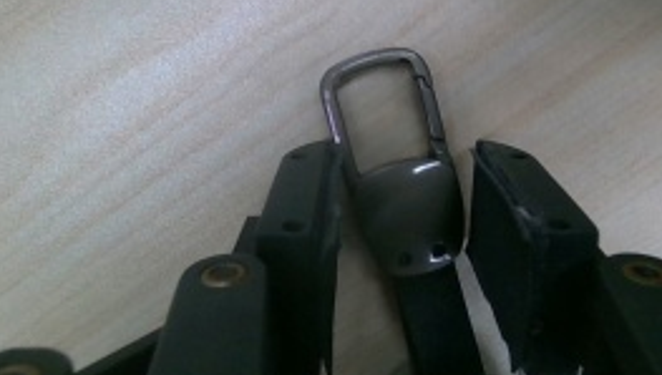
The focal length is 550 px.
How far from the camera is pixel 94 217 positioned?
109 millimetres

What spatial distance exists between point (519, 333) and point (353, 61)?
0.186ft

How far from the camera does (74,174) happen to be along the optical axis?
0.108m

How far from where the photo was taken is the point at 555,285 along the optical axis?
0.232ft

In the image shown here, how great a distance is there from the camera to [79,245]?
4.35 inches

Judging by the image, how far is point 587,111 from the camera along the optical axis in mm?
109

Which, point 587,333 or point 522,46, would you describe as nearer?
point 587,333

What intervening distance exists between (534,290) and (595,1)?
2.61 inches

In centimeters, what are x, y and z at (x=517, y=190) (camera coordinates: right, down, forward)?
(2.7, 0.0, 7.7)

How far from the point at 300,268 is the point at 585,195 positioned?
0.234ft

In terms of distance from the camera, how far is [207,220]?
11.0 cm

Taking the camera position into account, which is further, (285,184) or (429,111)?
(429,111)

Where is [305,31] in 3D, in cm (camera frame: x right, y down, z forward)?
(-0.5, -3.0, 10.4)

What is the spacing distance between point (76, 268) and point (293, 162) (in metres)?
0.054

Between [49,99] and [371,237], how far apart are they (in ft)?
0.219

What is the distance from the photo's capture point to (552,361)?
0.075 m

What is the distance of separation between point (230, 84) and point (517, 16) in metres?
0.058

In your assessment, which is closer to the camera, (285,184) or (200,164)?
(285,184)

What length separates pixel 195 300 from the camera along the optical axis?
6.4cm

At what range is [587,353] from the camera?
7.0cm

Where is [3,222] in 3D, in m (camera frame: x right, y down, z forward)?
(-0.064, 0.007, 0.109)
